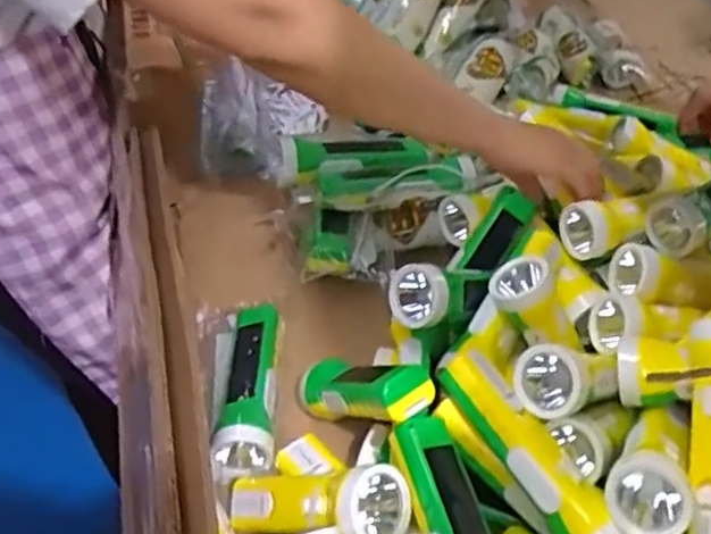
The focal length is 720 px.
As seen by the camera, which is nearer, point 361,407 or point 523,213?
point 361,407

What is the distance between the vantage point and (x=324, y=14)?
0.54 meters

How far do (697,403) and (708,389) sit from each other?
1.3 centimetres

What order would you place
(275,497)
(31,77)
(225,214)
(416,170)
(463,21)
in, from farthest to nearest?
(463,21) > (225,214) > (416,170) > (31,77) > (275,497)

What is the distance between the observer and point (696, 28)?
3.901ft

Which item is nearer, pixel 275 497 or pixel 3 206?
pixel 275 497

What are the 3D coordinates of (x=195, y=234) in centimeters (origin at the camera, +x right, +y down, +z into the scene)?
(-18.5, -3.9, 85.4)

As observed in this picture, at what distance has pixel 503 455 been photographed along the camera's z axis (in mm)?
509

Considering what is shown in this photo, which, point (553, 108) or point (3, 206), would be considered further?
point (553, 108)

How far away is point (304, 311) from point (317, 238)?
85 mm

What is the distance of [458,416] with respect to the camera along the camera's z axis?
541mm

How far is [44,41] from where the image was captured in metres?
0.65

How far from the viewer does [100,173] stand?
2.455ft

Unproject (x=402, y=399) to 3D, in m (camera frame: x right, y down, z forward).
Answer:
(0.035, 0.094, 0.519)

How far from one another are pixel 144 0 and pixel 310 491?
36.9 cm

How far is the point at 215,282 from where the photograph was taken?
82.4 cm

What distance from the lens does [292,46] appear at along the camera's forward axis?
1.789 feet

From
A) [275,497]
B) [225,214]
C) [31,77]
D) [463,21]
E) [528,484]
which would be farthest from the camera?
[463,21]

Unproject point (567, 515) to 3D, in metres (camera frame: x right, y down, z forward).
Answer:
(0.145, 0.169, 0.488)

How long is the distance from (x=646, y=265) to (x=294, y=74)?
1.112ft

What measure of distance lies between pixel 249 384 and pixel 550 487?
0.28 metres

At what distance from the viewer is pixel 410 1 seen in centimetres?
98.7

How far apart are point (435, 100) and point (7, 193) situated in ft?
1.35
